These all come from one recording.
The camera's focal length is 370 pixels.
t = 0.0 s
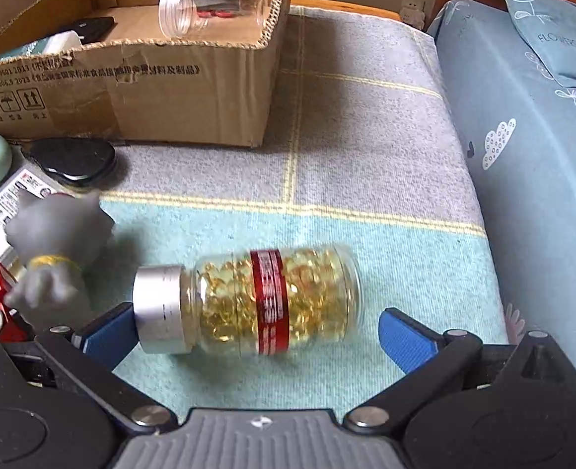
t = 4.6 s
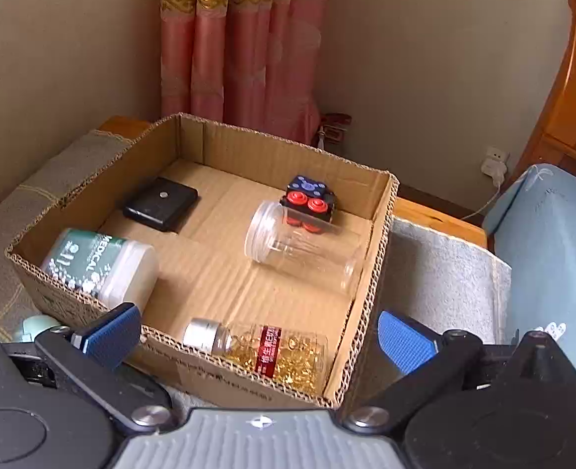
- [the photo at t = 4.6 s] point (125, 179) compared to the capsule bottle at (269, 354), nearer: the capsule bottle at (269, 354)
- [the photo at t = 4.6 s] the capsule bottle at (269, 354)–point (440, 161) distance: 118.6 cm
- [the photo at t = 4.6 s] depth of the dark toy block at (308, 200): 36.4 cm
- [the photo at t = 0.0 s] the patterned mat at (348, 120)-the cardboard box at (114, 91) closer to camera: the cardboard box
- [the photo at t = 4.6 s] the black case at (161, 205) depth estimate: 34.7 cm
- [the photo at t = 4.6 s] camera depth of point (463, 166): 120.0 cm
